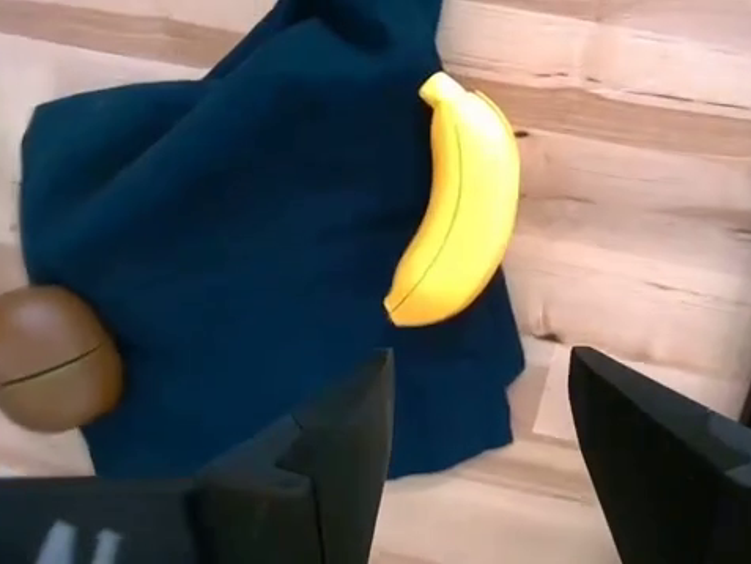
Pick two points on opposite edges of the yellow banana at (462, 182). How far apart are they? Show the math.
True span ≈ 8.8 cm
Edges: (439, 322), (478, 92)
Span in pixels = √((478 − 439)² + (322 − 92)²) = 233 px
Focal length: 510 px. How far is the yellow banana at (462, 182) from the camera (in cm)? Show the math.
Distance from the camera = focal length × true span / span in pixels = 510 × 8.8 / 233 = 19.3 cm
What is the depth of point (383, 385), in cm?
9.0
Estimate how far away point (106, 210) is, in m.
0.206
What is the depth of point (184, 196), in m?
0.207
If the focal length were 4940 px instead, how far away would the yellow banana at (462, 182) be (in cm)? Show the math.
Distance from the camera = focal length × true span / span in pixels = 4940 × 8.8 / 233 = 186.6 cm
